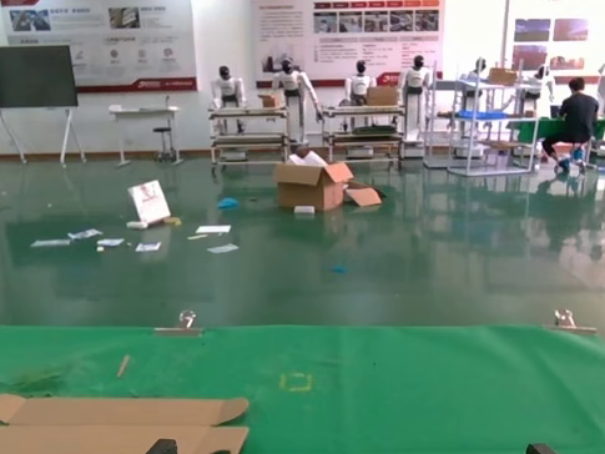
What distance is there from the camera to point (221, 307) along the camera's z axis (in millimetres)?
2808

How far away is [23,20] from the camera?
6711mm

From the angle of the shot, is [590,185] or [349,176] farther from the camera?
[590,185]

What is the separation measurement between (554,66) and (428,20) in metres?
1.882

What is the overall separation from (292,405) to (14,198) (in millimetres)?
5544

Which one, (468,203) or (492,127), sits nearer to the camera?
(468,203)

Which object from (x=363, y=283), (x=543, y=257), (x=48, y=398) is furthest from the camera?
(x=543, y=257)

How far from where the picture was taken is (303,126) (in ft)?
23.180

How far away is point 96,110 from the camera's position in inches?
280.70

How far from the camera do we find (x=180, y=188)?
215.94 inches

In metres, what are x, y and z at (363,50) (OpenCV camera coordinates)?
(0.857, -2.463, 6.880)

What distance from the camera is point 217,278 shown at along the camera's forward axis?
10.495 feet

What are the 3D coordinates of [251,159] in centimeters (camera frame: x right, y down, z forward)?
(-73.5, -98.0, 716.8)

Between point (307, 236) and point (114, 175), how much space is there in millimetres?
3279

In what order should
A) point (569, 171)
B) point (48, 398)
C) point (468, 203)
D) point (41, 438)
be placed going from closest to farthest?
point (41, 438), point (48, 398), point (468, 203), point (569, 171)

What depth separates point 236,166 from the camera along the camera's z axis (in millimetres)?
6859

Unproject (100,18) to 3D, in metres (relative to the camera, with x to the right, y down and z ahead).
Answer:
(-2.707, -2.801, 6.725)

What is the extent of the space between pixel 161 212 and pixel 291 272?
145.9 cm

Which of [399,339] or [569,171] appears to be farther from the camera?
[569,171]

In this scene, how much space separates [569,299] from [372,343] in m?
2.707

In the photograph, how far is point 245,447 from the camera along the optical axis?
50.4 centimetres

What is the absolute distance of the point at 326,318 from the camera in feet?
8.850

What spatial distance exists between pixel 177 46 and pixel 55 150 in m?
2.349
